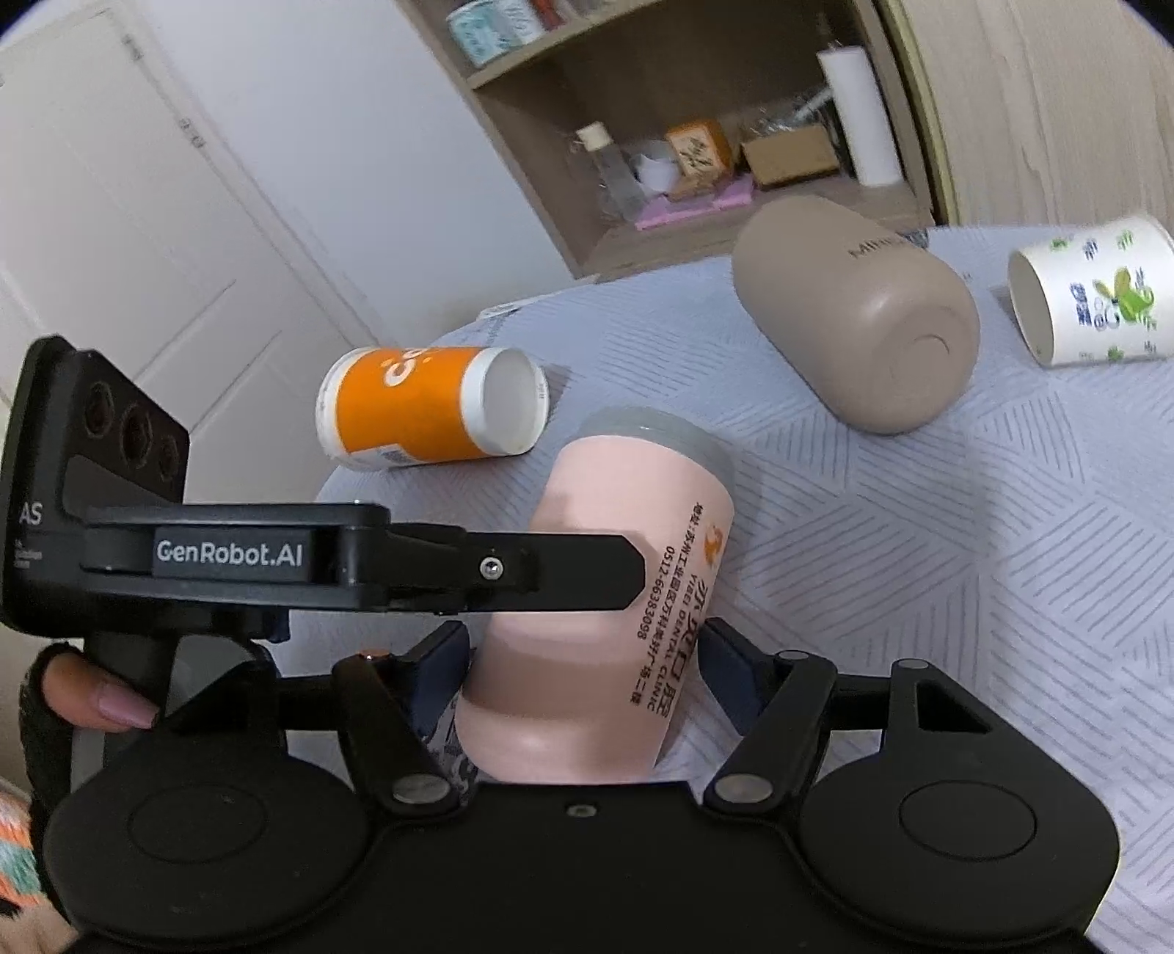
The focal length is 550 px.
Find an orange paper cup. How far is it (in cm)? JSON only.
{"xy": [434, 419], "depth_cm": 28.6}
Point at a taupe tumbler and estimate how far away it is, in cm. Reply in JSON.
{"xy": [859, 323], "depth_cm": 16.0}
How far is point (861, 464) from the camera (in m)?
0.197
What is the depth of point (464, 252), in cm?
116.5
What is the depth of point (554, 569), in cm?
12.1
